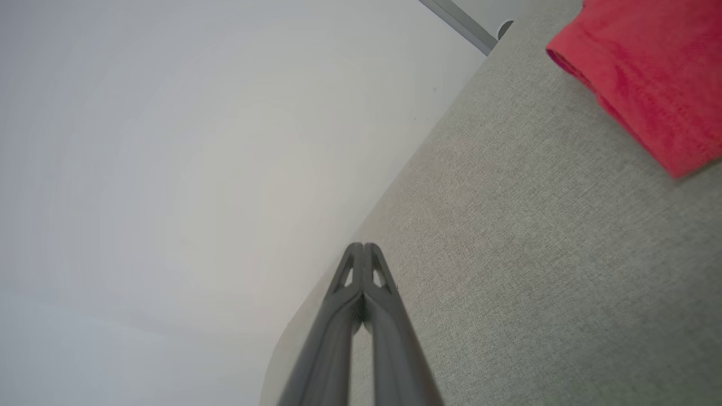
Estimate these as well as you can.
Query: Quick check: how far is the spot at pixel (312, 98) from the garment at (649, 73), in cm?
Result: 49.3cm
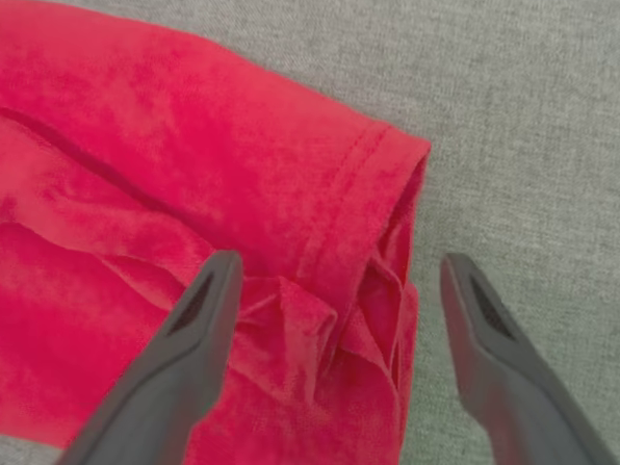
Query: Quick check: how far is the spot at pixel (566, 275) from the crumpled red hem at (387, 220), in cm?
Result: 6.1cm
